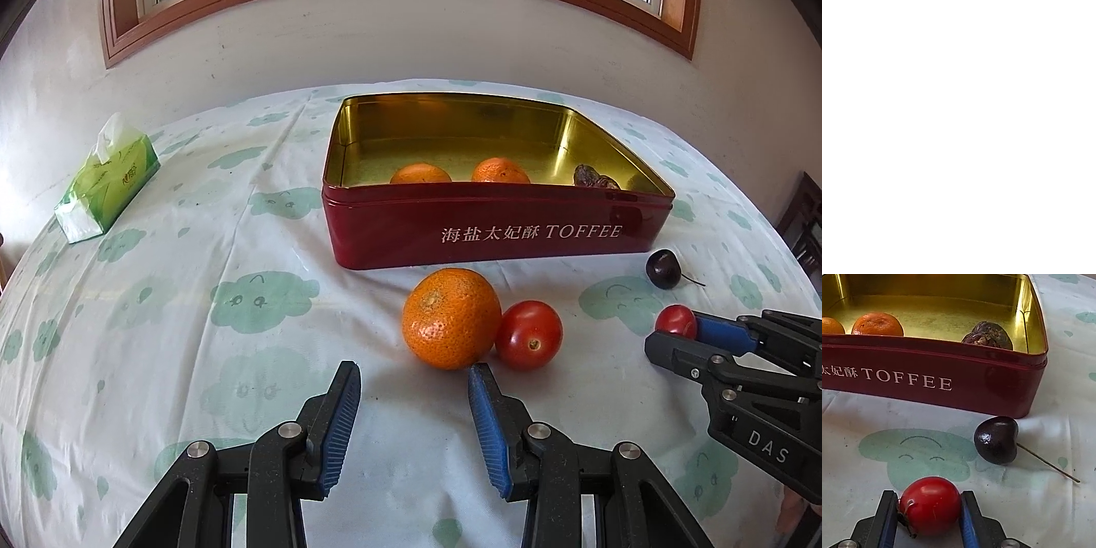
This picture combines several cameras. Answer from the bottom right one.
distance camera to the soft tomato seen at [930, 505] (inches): 4.2
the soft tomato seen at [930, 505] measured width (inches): 1.1
